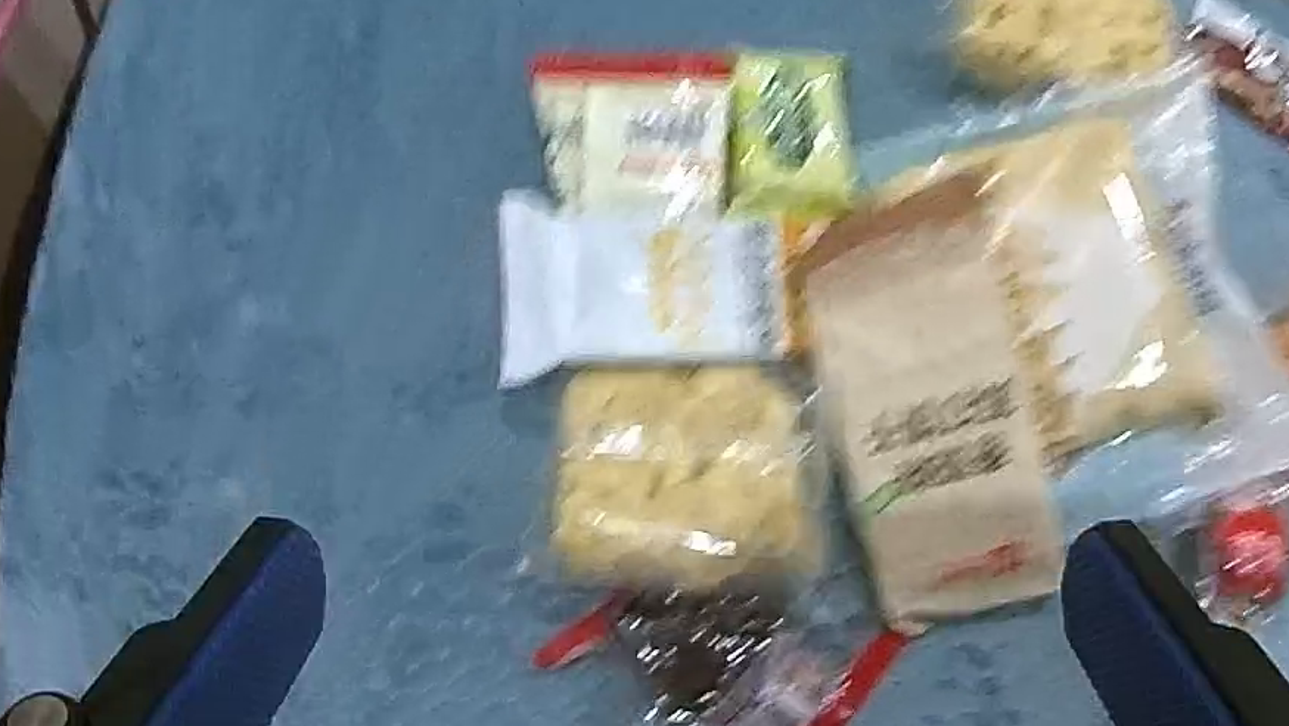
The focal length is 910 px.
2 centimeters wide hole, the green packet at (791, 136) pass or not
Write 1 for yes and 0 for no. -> 0
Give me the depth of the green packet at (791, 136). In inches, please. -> approximately 13.2 inches
